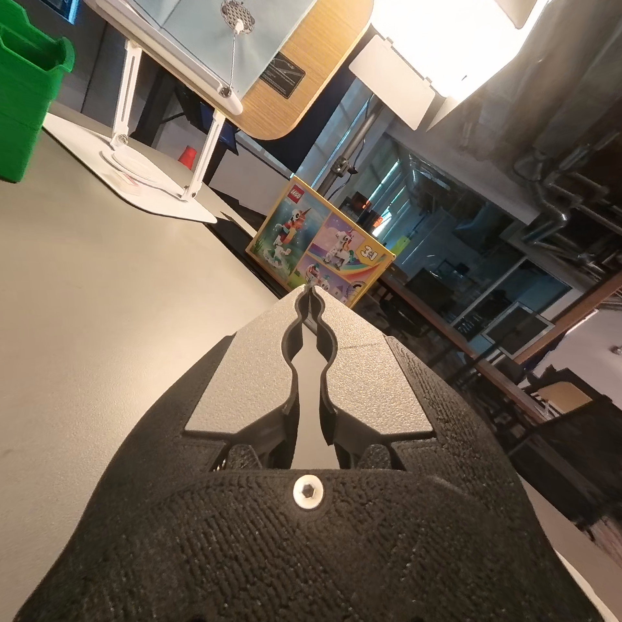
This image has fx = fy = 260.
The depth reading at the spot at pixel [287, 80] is 32.7 centimetres.
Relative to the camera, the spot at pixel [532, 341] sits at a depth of 158.7 centimetres.
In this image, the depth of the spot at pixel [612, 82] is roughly 200.5 centimetres.
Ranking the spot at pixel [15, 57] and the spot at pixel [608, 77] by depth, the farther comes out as the spot at pixel [608, 77].
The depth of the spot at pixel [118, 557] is 4.2 centimetres.
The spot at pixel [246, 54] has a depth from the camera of 32.2 centimetres.
